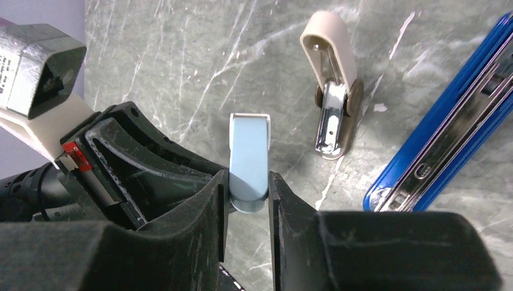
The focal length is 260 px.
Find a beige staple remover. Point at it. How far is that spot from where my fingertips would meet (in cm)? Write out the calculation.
Where the fingertips would meet: pixel (251, 177), depth ≈ 14.9 cm
Beige staple remover: pixel (325, 39), depth ≈ 13.7 cm
Ahead = object depth - fingertip depth = 13.7 - 14.9 = -1.2 cm
Right of the fingertips ≈ 3.9 cm
Down from the fingertips ≈ -7.3 cm
Total distance = √(ahead² + right² + down²) = √((-1.2)² + 3.9² + (-7.3)²) = 8.4 cm
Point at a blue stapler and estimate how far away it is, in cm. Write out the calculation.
Pixel: (472, 106)
Edges: (432, 106), (481, 144)
Size in the image = √((481 - 432)² + (144 - 106)²) = 62 px
Physical size ≈ 3.5 cm
Distance = focal length · physical size / size in the image = 260 · 3.5 / 62 = 14.7 cm
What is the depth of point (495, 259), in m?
0.163
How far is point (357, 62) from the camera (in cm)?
19.4
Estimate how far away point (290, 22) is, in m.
0.221
